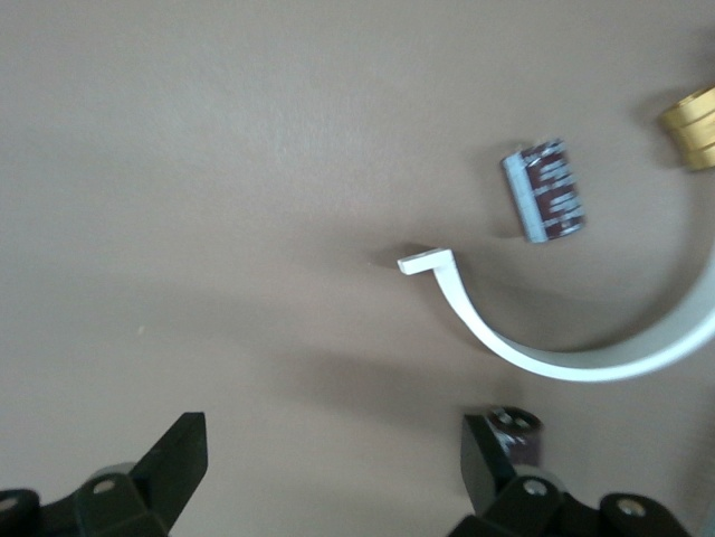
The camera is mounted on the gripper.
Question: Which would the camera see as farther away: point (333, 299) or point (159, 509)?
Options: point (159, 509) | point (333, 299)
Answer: point (333, 299)

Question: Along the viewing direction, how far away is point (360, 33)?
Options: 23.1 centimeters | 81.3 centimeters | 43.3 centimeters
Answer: 23.1 centimeters

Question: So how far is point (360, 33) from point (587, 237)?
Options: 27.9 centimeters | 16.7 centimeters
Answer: 16.7 centimeters

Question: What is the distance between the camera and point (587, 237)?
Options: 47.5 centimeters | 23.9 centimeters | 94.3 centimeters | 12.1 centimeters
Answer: 23.9 centimeters

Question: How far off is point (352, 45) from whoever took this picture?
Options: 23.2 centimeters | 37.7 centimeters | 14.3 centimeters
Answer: 23.2 centimeters

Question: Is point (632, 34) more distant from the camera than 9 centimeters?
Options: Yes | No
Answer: Yes

